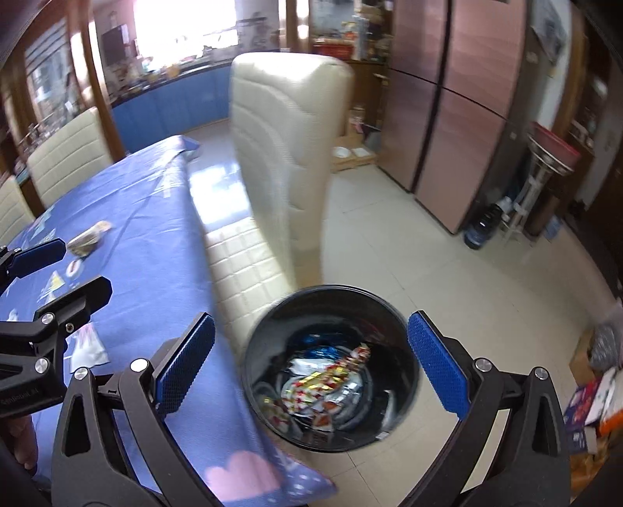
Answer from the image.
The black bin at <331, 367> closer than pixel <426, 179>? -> yes
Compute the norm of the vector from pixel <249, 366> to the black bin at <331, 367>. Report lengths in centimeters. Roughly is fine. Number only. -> 19
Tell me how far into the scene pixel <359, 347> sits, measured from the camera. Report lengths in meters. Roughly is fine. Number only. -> 0.42
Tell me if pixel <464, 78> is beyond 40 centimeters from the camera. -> yes
